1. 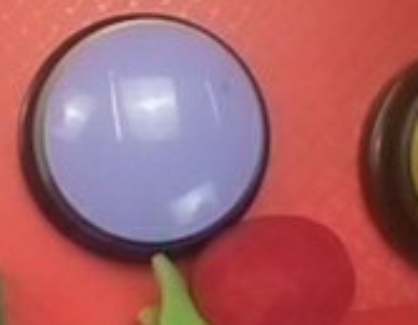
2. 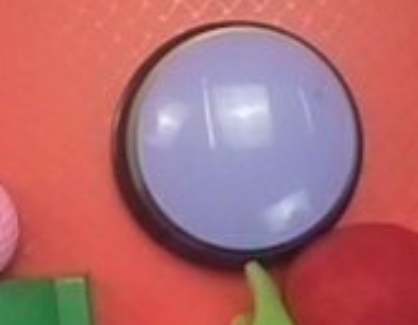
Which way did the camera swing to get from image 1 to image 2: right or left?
Left
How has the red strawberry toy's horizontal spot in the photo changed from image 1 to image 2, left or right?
Right
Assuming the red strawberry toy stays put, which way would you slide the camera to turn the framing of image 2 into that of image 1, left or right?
Right
